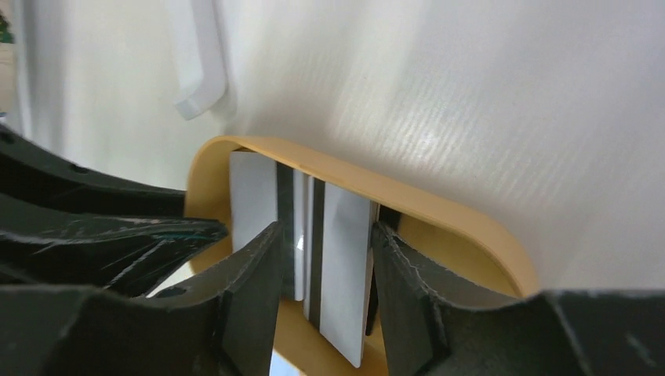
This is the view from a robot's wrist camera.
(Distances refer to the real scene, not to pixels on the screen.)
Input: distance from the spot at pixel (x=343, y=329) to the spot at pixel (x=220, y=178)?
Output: Roughly 4.6 inches.
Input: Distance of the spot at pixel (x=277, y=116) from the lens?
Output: Roughly 8.4 inches.
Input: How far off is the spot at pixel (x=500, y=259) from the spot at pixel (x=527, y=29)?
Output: Roughly 3.6 inches.
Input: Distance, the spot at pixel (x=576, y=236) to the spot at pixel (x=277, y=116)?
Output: Roughly 6.5 inches.
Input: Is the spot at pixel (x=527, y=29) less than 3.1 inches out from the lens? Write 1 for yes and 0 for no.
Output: 0
